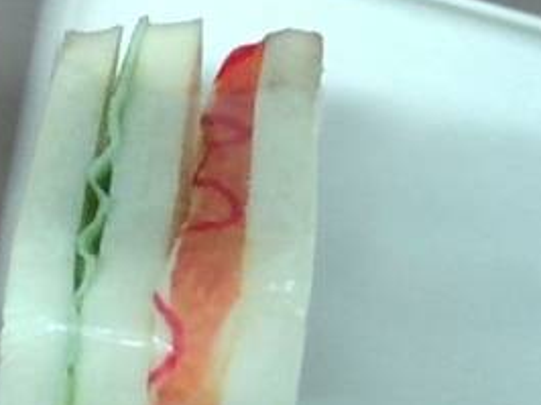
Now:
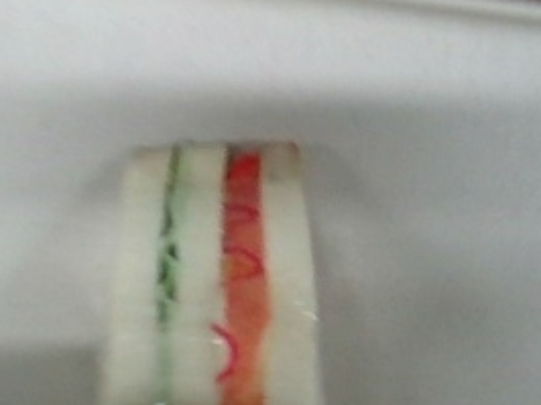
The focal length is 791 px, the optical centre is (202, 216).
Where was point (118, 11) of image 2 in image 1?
[280, 0]
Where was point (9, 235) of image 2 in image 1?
hidden
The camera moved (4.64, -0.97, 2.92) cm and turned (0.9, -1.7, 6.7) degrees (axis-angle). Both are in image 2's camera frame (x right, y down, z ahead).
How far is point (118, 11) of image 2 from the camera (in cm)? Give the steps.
Same point in image 1: (280, 0)
Lens distortion: small
Corrected for the turn = (280, 0) rotated by (-0.9, 1.7, -6.7) degrees = (278, 4)
Disparity in x = 278 - 118 = 160 px
Pixels from centre = 278 - 202 = 76 px
Depth = (focal length × move right - pixels from centre × move ahead) / disparity = (791 × 4.64 - 76 × 2.92) / 160 = (3670.24 - 221.92) / 160 = 3448.32 / 160 = 21.6 cm
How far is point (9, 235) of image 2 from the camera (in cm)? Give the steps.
Same point in image 1: hidden, so can't triangulate
Depth by eye ≈ 23.0 cm
